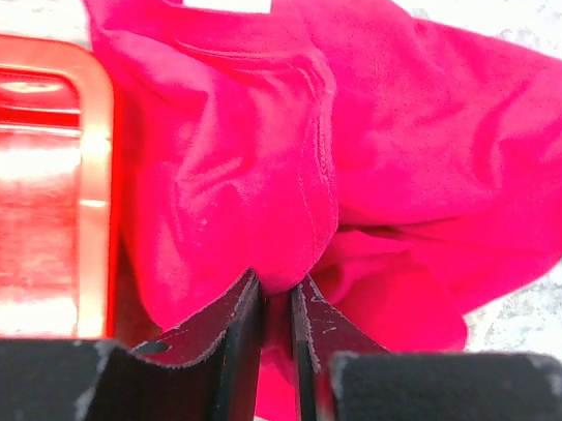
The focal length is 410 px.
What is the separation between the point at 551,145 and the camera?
244mm

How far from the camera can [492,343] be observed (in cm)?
28.0

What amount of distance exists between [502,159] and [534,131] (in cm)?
2.6

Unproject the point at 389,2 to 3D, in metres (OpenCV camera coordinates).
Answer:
(0.064, -0.122, 0.240)

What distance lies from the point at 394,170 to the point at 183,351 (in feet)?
0.602

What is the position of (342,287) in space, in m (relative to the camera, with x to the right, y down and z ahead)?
(0.033, 0.042, 0.219)

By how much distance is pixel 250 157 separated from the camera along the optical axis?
17.8 cm

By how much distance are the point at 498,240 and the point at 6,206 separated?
29.1 centimetres

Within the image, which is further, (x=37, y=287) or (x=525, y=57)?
(x=525, y=57)

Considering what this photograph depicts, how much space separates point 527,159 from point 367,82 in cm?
11.1

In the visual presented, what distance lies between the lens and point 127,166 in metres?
0.208

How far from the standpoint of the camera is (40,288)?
22.3cm

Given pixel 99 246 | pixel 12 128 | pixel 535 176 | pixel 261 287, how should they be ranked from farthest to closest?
pixel 535 176 > pixel 12 128 > pixel 99 246 > pixel 261 287

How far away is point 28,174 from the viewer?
0.221 meters

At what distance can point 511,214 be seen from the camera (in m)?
0.252

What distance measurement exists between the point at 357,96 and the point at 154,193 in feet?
0.412

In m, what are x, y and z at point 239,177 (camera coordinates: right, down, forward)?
(-0.017, -0.014, 0.173)

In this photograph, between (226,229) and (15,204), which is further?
(15,204)

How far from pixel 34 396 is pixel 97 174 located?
0.460 feet

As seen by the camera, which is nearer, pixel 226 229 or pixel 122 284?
pixel 226 229

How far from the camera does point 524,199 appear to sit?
0.251m

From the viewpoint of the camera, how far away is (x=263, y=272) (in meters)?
0.136

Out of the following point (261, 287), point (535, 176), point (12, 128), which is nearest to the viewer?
point (261, 287)
